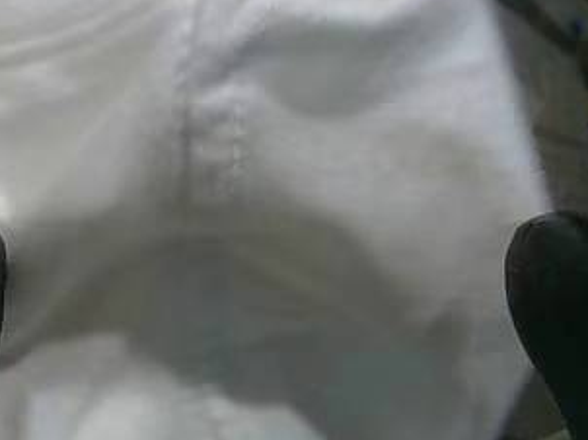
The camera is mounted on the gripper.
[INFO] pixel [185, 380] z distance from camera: 11.7cm.
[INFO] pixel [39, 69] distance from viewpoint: 9.5cm.
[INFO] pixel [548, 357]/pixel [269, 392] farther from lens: Pixel [269, 392].
